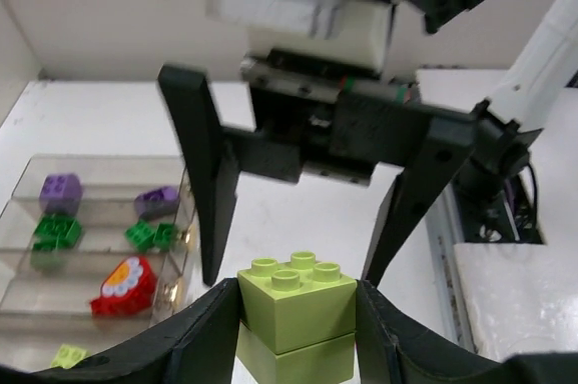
Which side of the pale yellow-green lego @ (298, 300) needs a block so the purple brick @ (61, 194) can't slide sideways into it, right or left, from the camera's view?
(A) left
(B) right
A
Assuming they are the same real size, which would fill more of this camera's frame, the pale yellow-green lego @ (298, 300) or the purple brick @ (61, 194)?
(A) the purple brick
(B) the pale yellow-green lego
B
If a photographer sorted just the purple brick @ (61, 194) and the pale yellow-green lego @ (298, 300) into near and far layers, would the purple brick @ (61, 194) go in the background or the foreground?
(A) the background
(B) the foreground
A
If the wrist camera rolled 180 degrees about its lens axis, on which side of the pale yellow-green lego @ (298, 300) would the purple brick @ (61, 194) appear, left or right?
(A) right
(B) left
A
